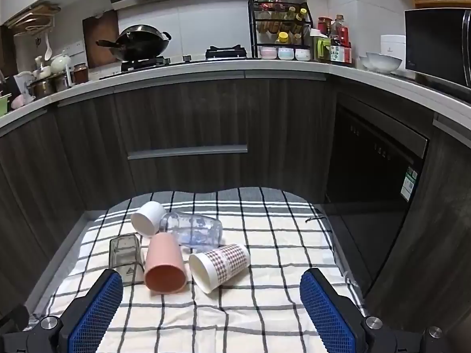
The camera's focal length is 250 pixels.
Query: Between saying the white cup seen at column 146, row 220 is on the photo's right and saying it is on the photo's left, which is accurate, the second or the first?
Result: the second
Query: Would rotating the camera to the right push the white cup seen at column 146, row 220 further from the centre of view?
Result: yes
